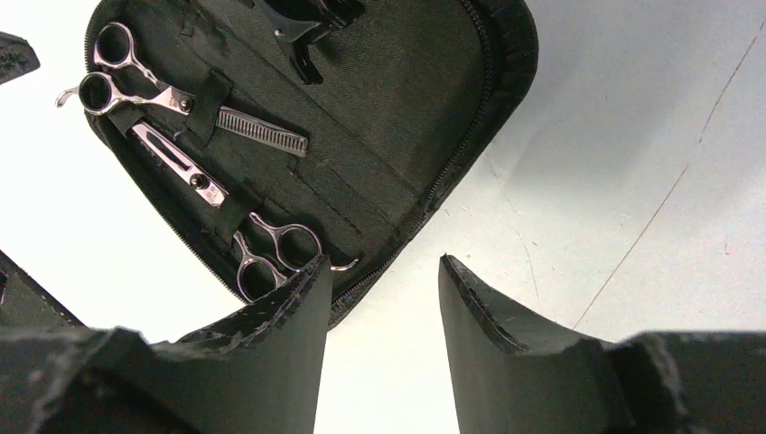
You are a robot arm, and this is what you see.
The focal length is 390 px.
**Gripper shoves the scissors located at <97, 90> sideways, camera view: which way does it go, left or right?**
Left

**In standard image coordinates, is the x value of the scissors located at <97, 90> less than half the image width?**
Yes

